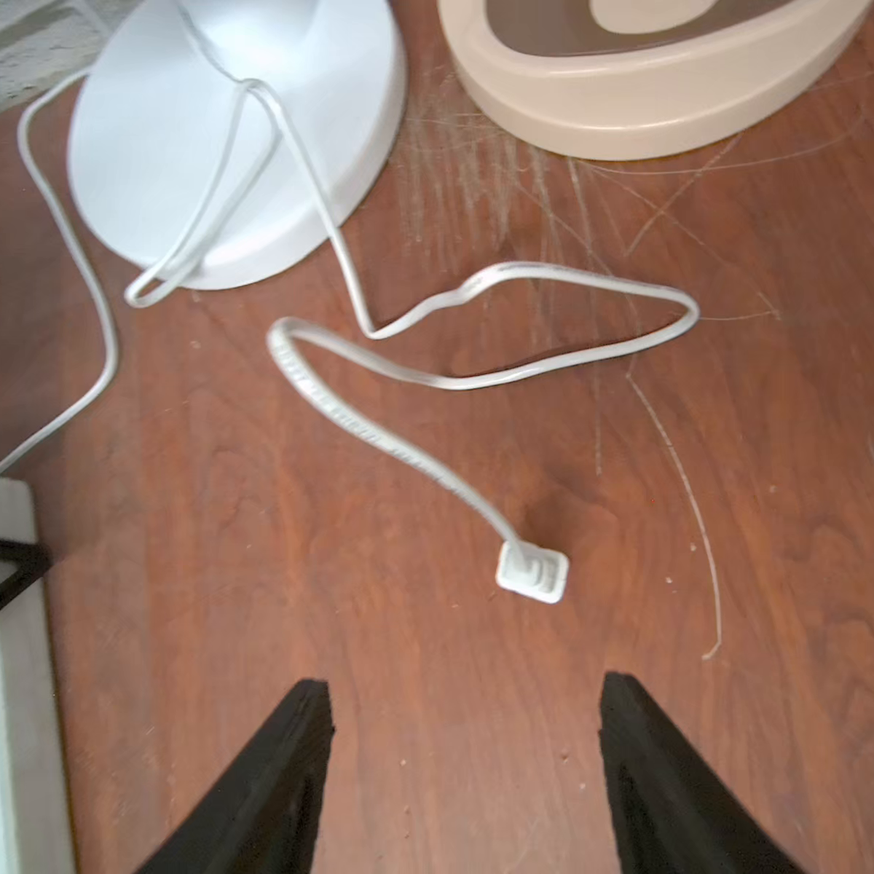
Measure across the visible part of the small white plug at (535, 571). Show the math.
True span ≈ 3.1 cm
Opposite edges: (499, 560), (566, 582)
Apparent span = √((566 − 499)² + (582 − 560)²) = 71 px
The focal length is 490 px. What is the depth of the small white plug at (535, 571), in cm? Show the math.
Depth = focal length × true span / apparent span = 490 × 3.1 / 71 = 21.4 cm
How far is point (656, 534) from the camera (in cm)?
20.6
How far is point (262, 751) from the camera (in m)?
0.07
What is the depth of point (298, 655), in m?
0.24
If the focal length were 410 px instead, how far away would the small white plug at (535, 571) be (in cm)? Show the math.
Depth = focal length × true span / apparent span = 410 × 3.1 / 71 = 17.9 cm
